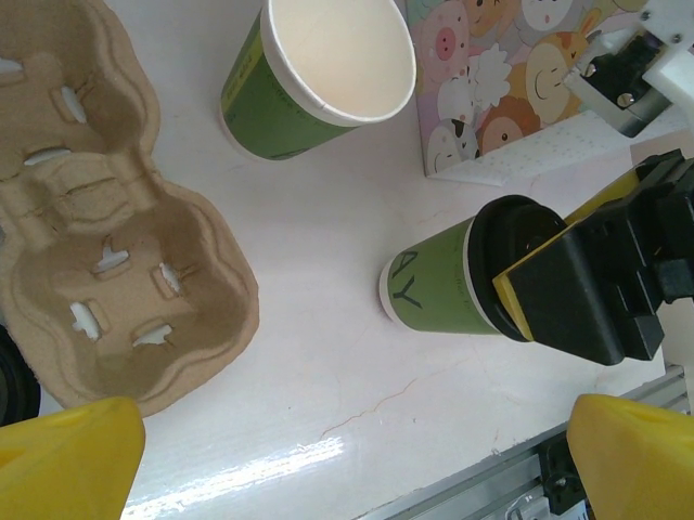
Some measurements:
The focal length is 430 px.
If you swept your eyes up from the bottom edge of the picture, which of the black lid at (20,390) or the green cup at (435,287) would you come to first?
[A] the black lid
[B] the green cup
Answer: [A]
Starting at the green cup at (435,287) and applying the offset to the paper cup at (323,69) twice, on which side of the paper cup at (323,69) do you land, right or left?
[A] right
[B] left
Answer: [B]
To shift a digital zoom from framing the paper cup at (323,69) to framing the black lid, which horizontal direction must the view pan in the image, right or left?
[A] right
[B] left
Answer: [B]
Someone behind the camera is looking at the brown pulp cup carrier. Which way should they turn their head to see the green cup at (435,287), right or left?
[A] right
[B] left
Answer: [A]
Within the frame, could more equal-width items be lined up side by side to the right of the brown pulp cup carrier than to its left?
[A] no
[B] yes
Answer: [B]
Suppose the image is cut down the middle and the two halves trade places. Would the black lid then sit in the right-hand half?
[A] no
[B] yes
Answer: [B]
